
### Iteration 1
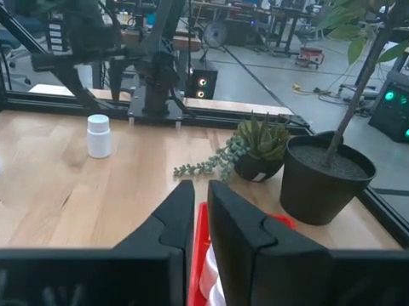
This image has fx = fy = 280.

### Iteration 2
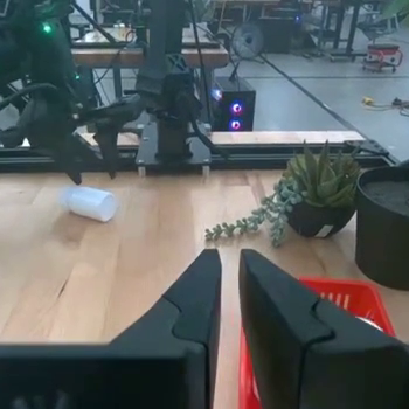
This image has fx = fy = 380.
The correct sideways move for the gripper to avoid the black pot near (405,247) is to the left.
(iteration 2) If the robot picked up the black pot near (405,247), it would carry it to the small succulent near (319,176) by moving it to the left in the frame.
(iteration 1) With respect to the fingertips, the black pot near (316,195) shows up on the right side of the frame.
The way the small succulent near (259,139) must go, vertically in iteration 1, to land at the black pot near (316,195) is down.
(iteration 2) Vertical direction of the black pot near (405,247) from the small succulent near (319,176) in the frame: down
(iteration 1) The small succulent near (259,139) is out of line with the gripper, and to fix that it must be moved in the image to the left.
